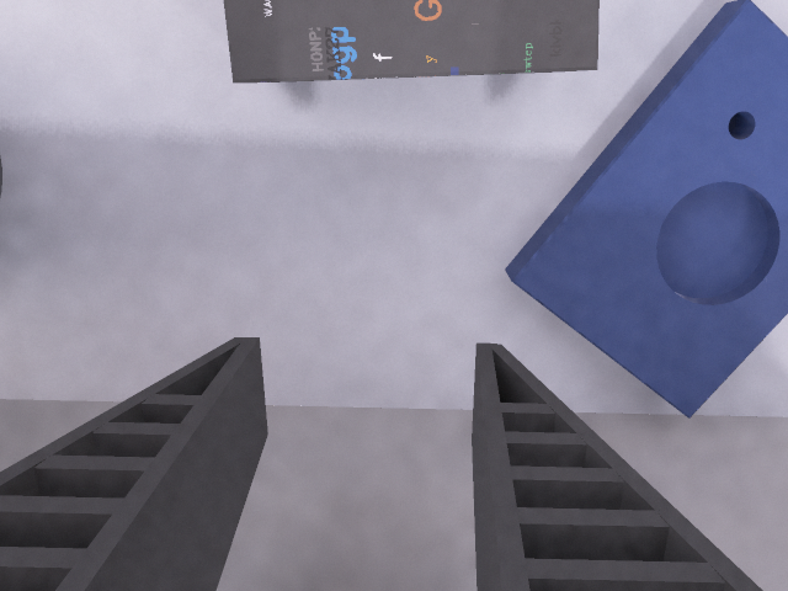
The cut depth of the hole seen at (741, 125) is 8 mm.
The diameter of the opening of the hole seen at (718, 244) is 25 mm.
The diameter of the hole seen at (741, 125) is 5 mm.
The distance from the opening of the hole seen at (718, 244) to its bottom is 5 mm.
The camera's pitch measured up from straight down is 17°.
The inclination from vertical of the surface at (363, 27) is 90°.
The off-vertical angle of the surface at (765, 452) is 0°.
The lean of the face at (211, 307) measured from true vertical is 90°.
